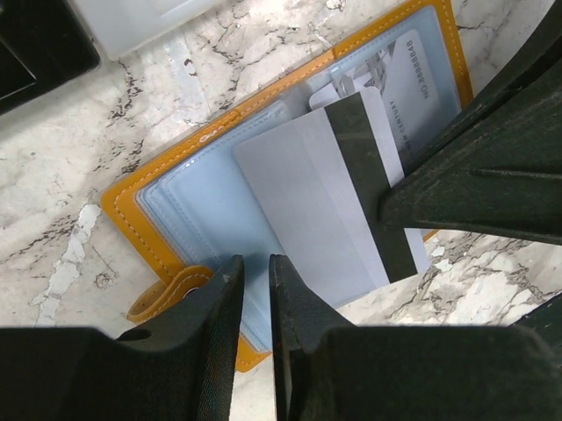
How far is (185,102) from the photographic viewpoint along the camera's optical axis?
0.437ft

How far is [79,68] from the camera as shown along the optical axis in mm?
90

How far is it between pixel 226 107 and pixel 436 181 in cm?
8.0

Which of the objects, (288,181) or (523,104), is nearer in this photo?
(523,104)

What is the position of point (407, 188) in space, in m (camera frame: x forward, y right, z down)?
(0.140, 0.046, -0.008)

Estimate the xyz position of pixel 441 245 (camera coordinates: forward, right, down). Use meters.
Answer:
(0.204, 0.086, 0.019)

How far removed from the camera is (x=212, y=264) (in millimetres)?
146

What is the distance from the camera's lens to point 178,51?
128mm

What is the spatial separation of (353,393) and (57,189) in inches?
4.95

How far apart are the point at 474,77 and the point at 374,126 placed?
75 mm

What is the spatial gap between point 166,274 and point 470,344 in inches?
4.87

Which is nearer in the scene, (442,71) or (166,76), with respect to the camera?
(166,76)

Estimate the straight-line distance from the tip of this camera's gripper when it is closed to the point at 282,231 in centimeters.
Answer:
1.6

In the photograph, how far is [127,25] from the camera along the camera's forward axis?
88 millimetres

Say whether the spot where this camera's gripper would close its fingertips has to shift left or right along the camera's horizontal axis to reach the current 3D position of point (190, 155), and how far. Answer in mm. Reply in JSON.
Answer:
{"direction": "left", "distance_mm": 23}

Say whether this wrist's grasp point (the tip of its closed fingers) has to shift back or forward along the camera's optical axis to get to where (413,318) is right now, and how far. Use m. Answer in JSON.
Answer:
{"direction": "forward", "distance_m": 0.064}

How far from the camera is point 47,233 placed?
127mm

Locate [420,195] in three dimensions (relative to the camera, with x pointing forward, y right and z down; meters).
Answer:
(0.140, 0.051, -0.006)

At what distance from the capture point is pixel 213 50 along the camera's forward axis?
0.132 m

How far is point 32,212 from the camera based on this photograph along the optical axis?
12.4 centimetres

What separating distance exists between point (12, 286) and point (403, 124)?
0.160 meters

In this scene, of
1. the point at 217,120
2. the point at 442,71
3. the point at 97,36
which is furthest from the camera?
the point at 442,71

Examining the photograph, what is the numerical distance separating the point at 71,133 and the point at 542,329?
1.034ft

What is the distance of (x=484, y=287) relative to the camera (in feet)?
0.753

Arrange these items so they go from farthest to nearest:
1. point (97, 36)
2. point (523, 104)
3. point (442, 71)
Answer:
point (442, 71), point (523, 104), point (97, 36)

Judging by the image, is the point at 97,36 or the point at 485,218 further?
the point at 485,218

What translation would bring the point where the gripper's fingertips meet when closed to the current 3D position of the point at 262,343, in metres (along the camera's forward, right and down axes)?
(0.020, 0.001, 0.039)
